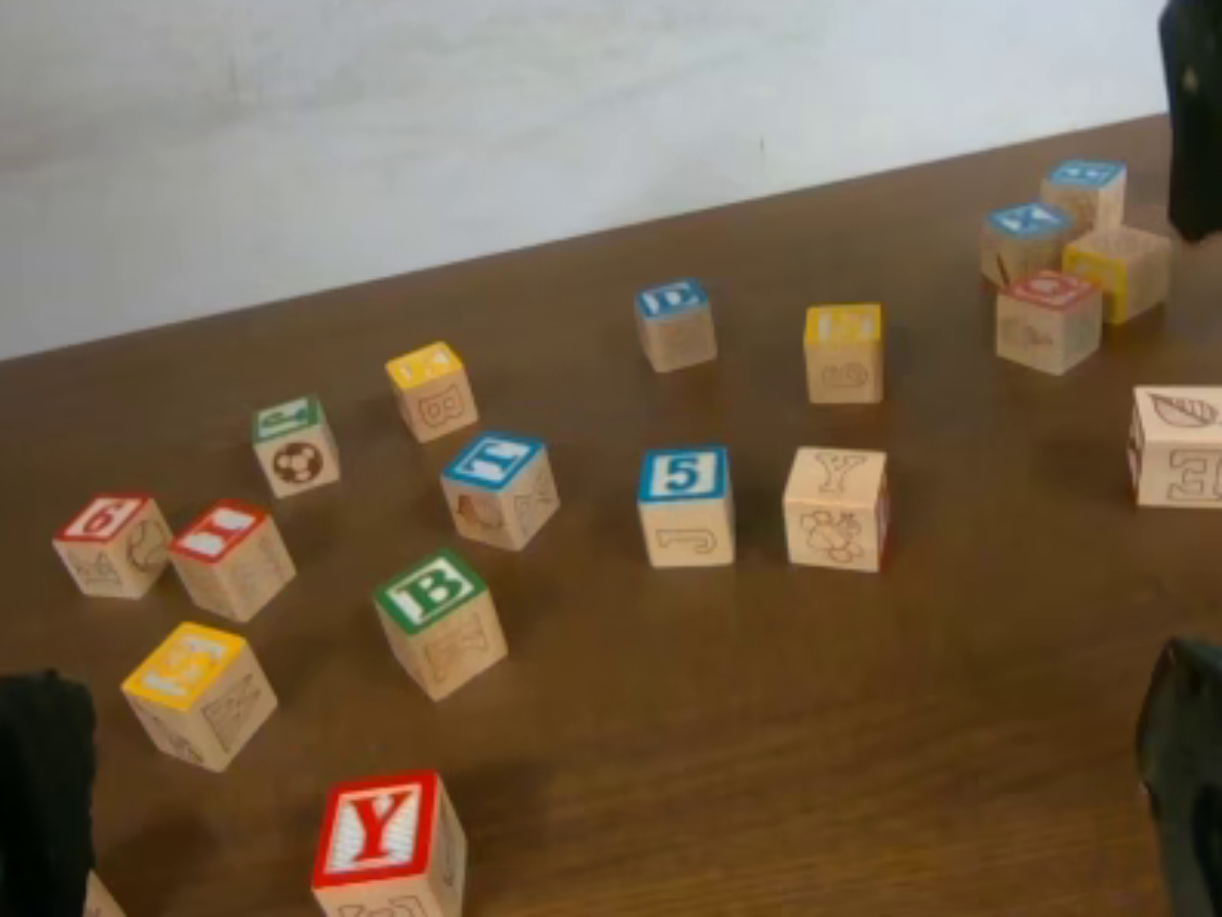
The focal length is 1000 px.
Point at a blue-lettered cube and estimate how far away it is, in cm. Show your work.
Location: (684, 472)
Edges: (686, 450), (686, 564)
Span in the image = 564 - 450 = 114 px
Physical span ≈ 4.0 cm
Depth = focal length · physical span / span in the image = 1000 · 4.0 / 114 = 35.1 cm
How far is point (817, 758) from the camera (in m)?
0.279
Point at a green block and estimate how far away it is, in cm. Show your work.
Location: (438, 583)
Edges: (392, 614), (468, 567)
Span in the image = √((468 - 392)² + (614 - 567)²) = 89 px
Physical span ≈ 2.8 cm
Depth = focal length · physical span / span in the image = 1000 · 2.8 / 89 = 31.5 cm
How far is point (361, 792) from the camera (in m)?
0.260
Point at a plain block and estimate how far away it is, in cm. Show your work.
Location: (835, 490)
Edges: (832, 568), (840, 452)
Span in the image = √((840 - 832)² + (568 - 452)²) = 116 px
Physical span ≈ 3.9 cm
Depth = focal length · physical span / span in the image = 1000 · 3.9 / 116 = 33.6 cm
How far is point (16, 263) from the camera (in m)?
0.601
